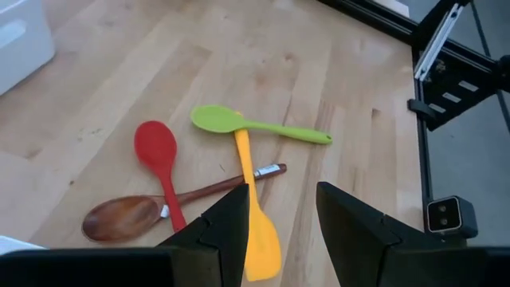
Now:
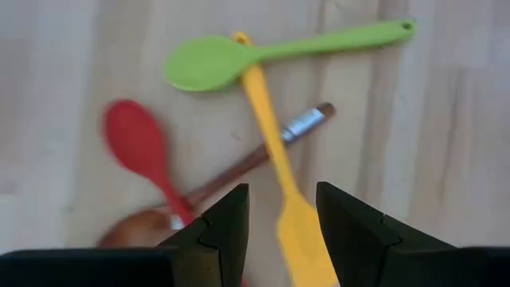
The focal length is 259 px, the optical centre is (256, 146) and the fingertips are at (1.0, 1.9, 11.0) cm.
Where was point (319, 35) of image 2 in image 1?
[283, 127]
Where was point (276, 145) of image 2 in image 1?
[250, 175]
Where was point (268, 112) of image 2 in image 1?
[247, 156]
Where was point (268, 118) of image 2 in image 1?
[247, 160]
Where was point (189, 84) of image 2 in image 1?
[204, 125]
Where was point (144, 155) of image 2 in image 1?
[160, 157]
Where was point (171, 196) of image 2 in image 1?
[169, 191]
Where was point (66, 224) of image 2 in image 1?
[62, 194]
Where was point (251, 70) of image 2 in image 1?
[243, 132]
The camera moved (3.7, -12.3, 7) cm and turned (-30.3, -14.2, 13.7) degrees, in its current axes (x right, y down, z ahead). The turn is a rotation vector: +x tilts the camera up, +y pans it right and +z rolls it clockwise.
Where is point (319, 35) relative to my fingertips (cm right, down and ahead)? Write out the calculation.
In image 1: (283, 127)
Lens distortion: small
With the camera's turn undone = (283, 127) rotated by (30.3, 14.2, -13.7) degrees = (339, -56)
Shift in y = -56 − 35 = -91 px
Pixels from centre = -56 − 146 = -202 px
Depth = (focal length × move down − pixels from centre × move ahead) / shift = (259 × (-12.3) − (-202) × 7) / (-91) = (-3185.7 − (-1414)) / (-91) = -1771.7 / (-91) = 19.5 cm
Right of the camera = (x − centre x) × depth / focal length = (319 − 256) × 19.5 / 259 = 4.7 cm
Down from the camera = (y − centre y) × depth / focal length = (35 − 146) × 19.5 / 259 = -8.4 cm
From the fingertips = (right, down, depth) − fingertips = (4.7, -8.4, 19.5) − (1.0, 1.9, 11.0) = (3.7, -10.3, 8.5) cm
Would closing now pinch that exact spot? no
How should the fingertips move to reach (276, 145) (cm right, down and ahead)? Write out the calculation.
In image 1: (250, 175)
Lens distortion: small
With the camera's turn undone = (250, 175) rotated by (30.3, 14.2, -13.7) degrees = (308, 23)
Shift in y = 23 − 145 = -122 px
Pixels from centre = 23 − 146 = -123 px
Depth = (focal length × move down − pixels from centre × move ahead) / shift = (259 × (-12.3) − (-123) × 7) / (-122) = (-3185.7 − (-861)) / (-122) = -2324.7 / (-122) = 19.1 cm
Right of the camera = (x − centre x) × depth / focal length = (276 − 256) × 19.1 / 259 = 1.5 cm
Down from the camera = (y − centre y) × depth / focal length = (145 − 146) × 19.1 / 259 = -0.1 cm
From the fingertips = (right, down, depth) − fingertips = (1.5, -0.1, 19.1) − (1.0, 1.9, 11.0) = (0.5, -2.0, 8.1) cm
Would closing now pinch that exact spot? no
